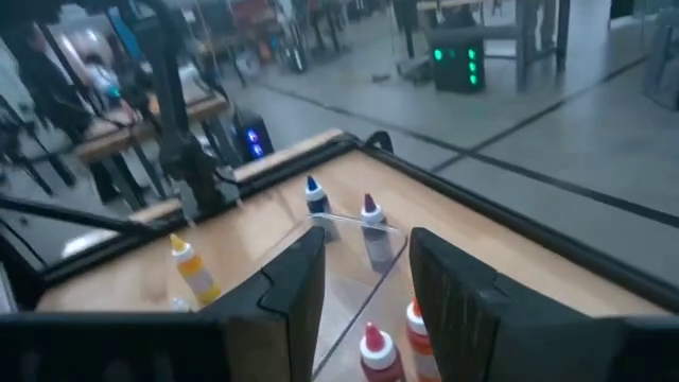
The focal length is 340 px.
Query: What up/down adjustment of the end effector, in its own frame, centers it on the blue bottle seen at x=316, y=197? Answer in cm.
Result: Move the gripper 14 cm down.
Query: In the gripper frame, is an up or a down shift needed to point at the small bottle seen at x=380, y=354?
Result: Shift down.
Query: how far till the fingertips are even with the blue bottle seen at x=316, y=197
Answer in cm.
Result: About 40 cm, forward only.
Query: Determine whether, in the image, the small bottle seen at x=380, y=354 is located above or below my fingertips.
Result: The small bottle seen at x=380, y=354 appears below the fingertips in the image.
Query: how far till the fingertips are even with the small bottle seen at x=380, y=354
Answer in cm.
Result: About 11 cm, forward only.
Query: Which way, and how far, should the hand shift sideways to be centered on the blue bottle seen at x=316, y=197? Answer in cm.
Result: It comes to 4 cm to the left.
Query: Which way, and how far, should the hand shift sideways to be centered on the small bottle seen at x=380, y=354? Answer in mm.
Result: From here, 23 mm to the right.
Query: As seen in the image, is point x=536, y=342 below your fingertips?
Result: Yes.
